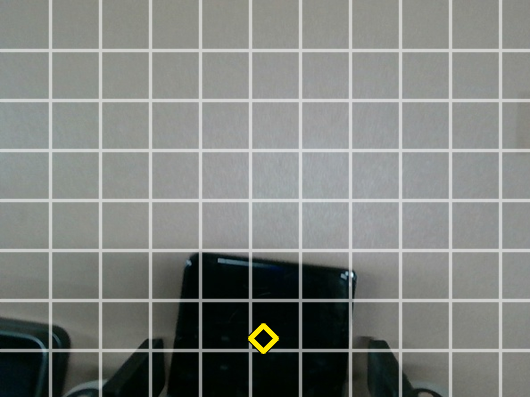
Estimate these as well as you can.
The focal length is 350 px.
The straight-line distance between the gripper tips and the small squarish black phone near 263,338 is 2.8 centimetres.
